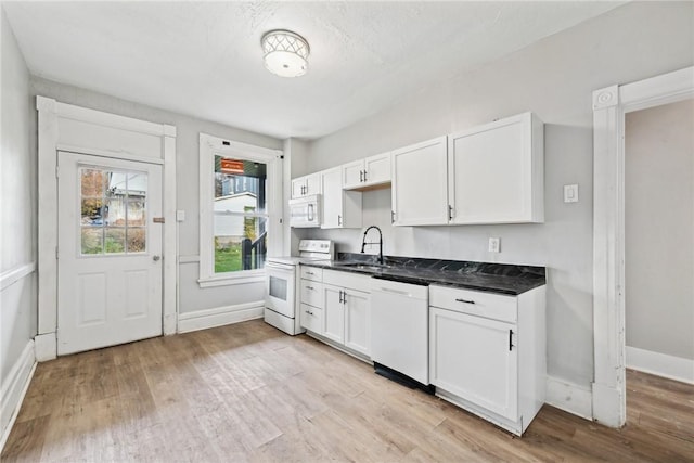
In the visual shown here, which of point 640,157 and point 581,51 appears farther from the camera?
point 640,157

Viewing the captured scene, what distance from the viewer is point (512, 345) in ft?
5.76

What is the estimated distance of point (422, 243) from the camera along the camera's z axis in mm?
2980

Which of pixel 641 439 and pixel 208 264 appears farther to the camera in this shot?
pixel 208 264

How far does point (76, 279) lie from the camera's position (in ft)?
9.75

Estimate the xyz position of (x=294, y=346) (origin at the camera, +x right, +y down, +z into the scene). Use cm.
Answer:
(-55, 121, 315)

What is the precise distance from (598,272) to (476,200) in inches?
34.4

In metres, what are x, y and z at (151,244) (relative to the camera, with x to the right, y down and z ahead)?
(-2.21, 0.15, 3.38)

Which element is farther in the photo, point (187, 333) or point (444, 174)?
point (187, 333)

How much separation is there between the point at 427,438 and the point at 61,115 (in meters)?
4.11

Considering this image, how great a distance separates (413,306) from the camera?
225 cm

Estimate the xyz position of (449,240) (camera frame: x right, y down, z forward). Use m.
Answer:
(0.94, 0.08, 2.74)

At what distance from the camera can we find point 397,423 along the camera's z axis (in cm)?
188

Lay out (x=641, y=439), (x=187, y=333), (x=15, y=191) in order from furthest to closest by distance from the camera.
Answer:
1. (x=187, y=333)
2. (x=15, y=191)
3. (x=641, y=439)

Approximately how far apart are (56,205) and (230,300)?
2019 millimetres

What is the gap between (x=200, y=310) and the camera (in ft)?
12.2

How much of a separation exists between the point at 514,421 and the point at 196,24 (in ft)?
10.6

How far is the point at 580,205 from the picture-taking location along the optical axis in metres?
2.01

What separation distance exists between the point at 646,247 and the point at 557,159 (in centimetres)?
136

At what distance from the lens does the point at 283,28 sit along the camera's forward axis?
6.80 ft

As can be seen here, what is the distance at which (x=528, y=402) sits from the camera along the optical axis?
6.10 ft

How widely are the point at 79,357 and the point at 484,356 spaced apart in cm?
359

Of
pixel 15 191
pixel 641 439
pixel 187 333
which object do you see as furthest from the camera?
pixel 187 333
